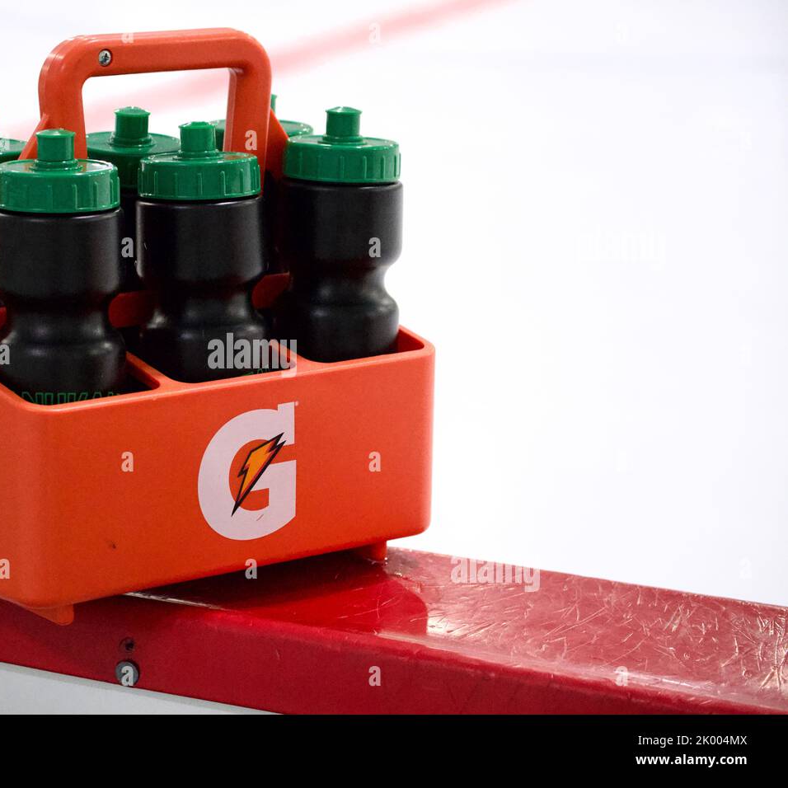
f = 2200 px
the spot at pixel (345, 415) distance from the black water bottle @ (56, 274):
0.22 metres
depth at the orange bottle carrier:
1.29 metres
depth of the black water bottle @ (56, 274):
1.24 metres
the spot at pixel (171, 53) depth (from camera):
1.31 metres
